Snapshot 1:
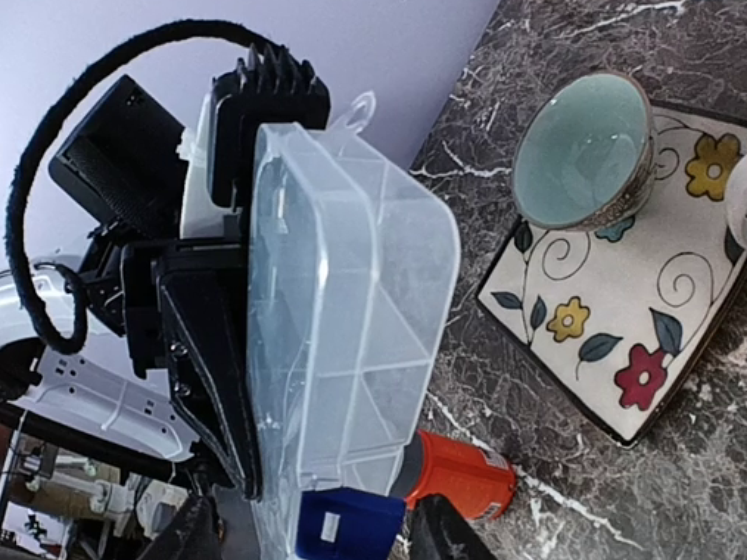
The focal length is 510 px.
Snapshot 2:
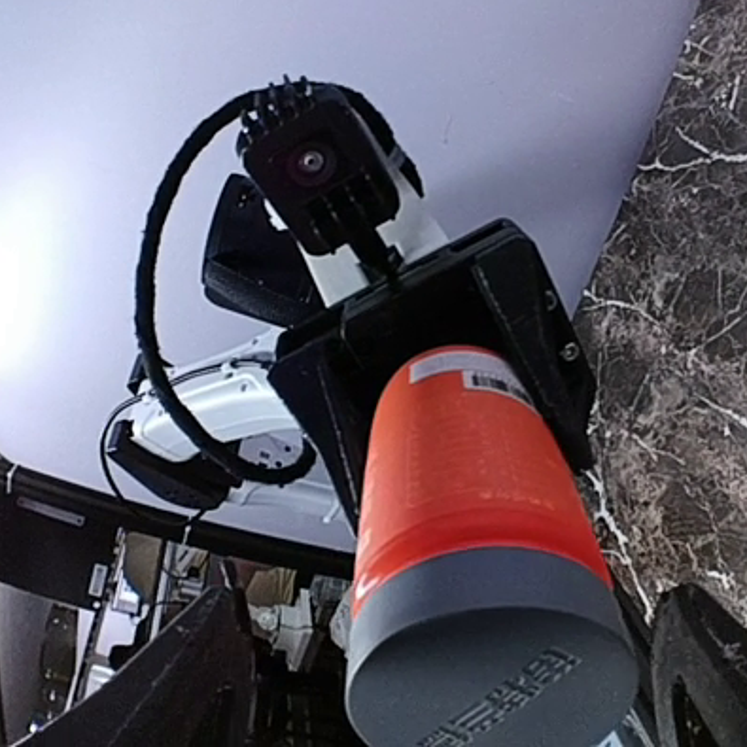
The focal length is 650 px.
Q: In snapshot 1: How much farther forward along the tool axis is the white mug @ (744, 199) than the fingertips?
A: 7.1 centimetres.
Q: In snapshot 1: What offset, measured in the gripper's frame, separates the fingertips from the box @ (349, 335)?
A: 0.5 centimetres right, 4.5 centimetres up, 0.1 centimetres forward.
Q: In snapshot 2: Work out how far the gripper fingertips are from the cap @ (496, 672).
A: 1.2 centimetres.
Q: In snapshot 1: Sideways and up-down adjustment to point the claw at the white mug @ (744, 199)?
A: 15.6 centimetres right, 4.9 centimetres up.
